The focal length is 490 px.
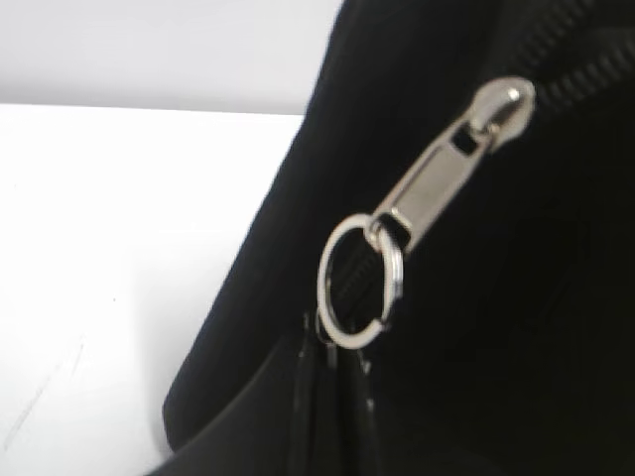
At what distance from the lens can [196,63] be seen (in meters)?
0.380

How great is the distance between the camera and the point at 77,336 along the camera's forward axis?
19.2cm

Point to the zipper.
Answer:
(437, 189)

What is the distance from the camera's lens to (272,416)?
0.248 ft

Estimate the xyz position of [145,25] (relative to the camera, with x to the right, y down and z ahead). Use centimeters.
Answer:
(-12.1, -13.8, 34.5)

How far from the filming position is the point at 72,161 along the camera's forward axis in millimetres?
279

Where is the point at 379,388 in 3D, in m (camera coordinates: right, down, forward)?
(0.011, 0.029, 0.086)

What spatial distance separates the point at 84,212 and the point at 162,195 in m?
0.042

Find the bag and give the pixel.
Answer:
[496, 347]

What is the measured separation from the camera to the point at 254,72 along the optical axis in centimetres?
40.8

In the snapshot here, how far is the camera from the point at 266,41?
1.297 ft

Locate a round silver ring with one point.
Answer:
(360, 282)

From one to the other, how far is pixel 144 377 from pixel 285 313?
100mm

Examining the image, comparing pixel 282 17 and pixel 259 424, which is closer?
pixel 259 424

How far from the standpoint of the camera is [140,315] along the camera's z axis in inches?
8.17

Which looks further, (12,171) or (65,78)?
(65,78)

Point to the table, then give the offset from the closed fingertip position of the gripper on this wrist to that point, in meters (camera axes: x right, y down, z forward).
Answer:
[120, 249], offset (-0.097, -0.018, 0.115)

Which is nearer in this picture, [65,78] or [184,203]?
[184,203]

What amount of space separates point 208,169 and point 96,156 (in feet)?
0.213

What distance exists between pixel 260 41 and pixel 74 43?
13.5cm

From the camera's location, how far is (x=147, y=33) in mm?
349
